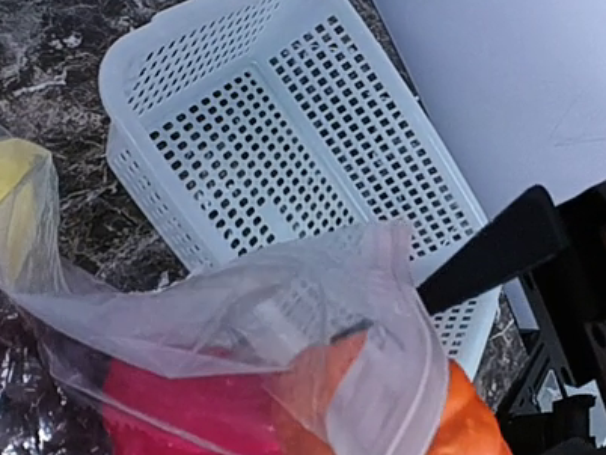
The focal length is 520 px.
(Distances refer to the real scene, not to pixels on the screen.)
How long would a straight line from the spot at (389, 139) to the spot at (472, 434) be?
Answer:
Around 0.380 meters, point to point.
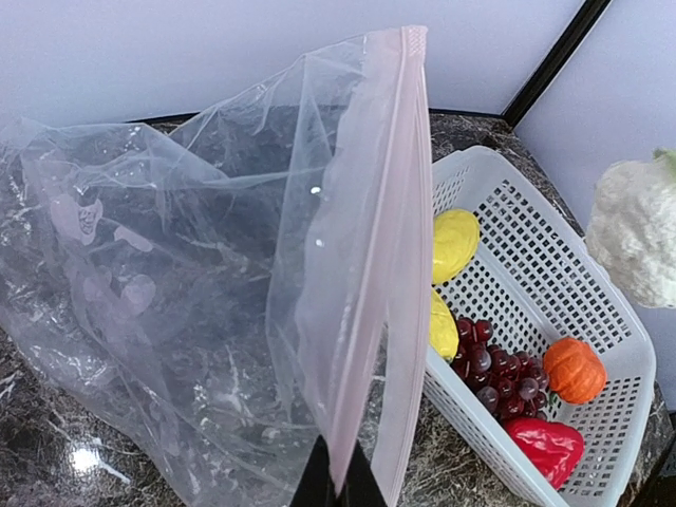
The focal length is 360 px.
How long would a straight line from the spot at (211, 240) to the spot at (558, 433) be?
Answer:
Around 0.367 meters, point to point.
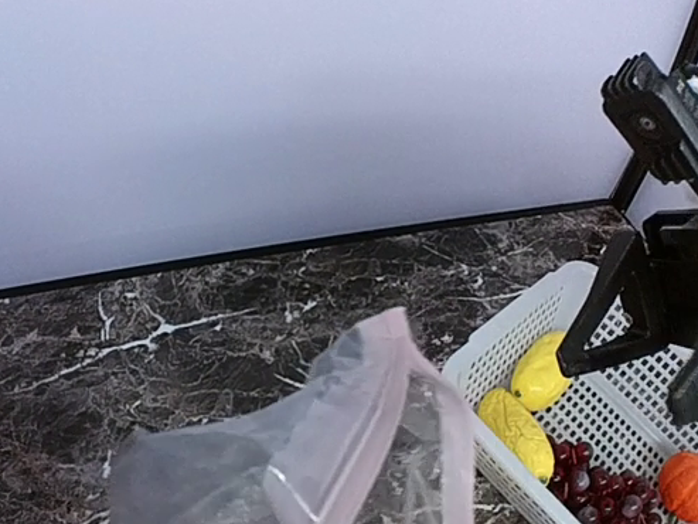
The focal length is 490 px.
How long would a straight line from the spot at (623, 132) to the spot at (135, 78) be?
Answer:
Around 0.416 meters, point to point.
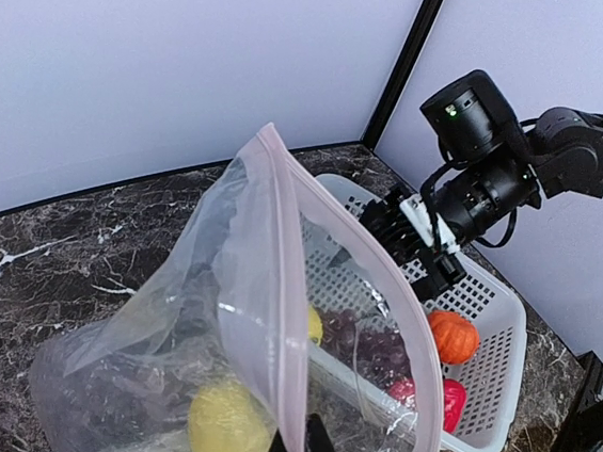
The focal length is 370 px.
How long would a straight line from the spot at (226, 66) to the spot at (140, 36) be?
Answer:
Around 0.155 meters, point to point.
